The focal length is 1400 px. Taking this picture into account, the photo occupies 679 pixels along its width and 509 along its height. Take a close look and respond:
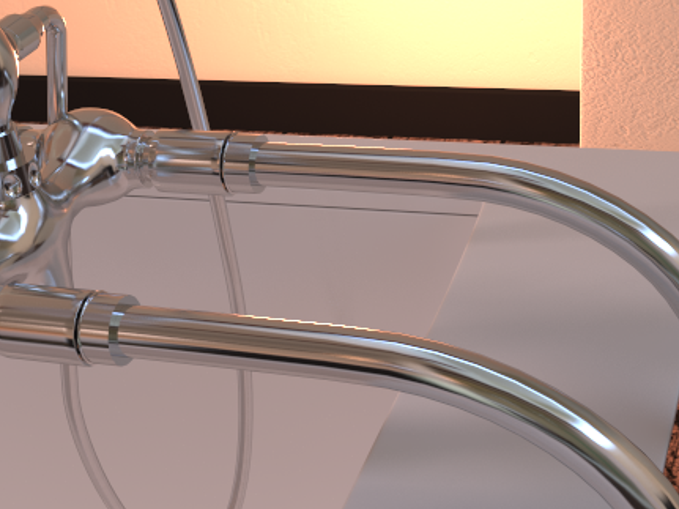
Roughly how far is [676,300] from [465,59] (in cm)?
197

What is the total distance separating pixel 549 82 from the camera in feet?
8.38

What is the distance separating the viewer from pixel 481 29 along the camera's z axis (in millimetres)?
2533

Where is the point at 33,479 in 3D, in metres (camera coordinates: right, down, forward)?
(-0.27, 0.20, 1.21)

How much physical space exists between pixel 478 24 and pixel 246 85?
0.47m

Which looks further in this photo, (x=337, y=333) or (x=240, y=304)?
(x=240, y=304)

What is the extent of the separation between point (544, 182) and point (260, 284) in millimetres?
438

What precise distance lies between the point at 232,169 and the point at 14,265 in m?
0.12

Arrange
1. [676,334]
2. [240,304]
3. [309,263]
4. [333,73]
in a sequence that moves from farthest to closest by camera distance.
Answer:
[333,73] → [309,263] → [240,304] → [676,334]

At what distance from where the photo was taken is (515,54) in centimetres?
254

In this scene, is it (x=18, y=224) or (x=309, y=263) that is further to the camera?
(x=309, y=263)

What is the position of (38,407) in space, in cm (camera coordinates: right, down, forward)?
(-26, 13, 117)

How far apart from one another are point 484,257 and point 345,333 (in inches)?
14.4

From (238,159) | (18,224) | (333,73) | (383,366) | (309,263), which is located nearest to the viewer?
(383,366)

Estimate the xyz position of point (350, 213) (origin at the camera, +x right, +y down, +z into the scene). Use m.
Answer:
(0.01, -0.03, 0.98)

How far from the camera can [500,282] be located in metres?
0.84

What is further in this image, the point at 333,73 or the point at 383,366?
the point at 333,73

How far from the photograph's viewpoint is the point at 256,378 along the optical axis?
1.09m

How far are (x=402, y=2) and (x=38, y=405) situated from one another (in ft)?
5.05

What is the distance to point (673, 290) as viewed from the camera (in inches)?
25.0

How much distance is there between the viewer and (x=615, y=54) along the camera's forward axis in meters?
1.90

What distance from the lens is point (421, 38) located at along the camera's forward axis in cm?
258

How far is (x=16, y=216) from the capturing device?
612 mm
